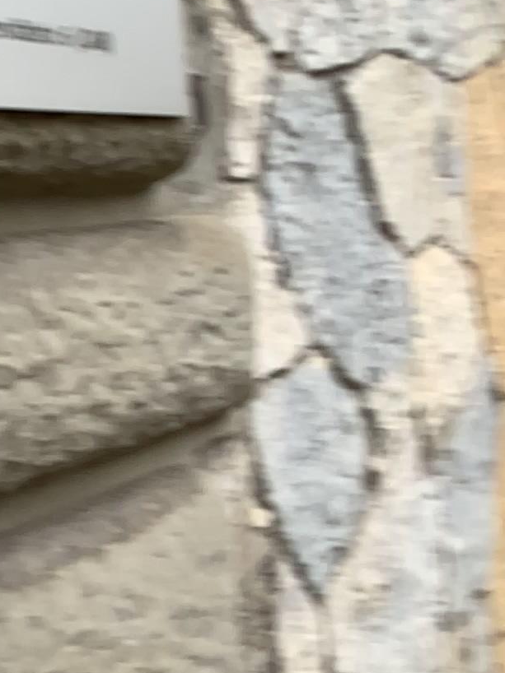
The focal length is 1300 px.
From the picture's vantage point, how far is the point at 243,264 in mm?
1335

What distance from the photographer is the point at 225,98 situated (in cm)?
147

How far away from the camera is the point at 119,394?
43.1 inches

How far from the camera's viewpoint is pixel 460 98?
2.25 m

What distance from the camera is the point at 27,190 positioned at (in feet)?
3.63

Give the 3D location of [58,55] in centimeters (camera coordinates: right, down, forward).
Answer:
(-15, -22, 102)

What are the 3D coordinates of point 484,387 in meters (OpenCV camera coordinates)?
(0.41, 0.09, 2.34)

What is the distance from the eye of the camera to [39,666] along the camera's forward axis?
977 millimetres

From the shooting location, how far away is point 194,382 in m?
1.20

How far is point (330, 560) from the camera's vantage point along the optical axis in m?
1.68

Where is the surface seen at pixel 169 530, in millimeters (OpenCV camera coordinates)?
(-74, 174, 1163)

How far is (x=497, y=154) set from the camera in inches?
96.2
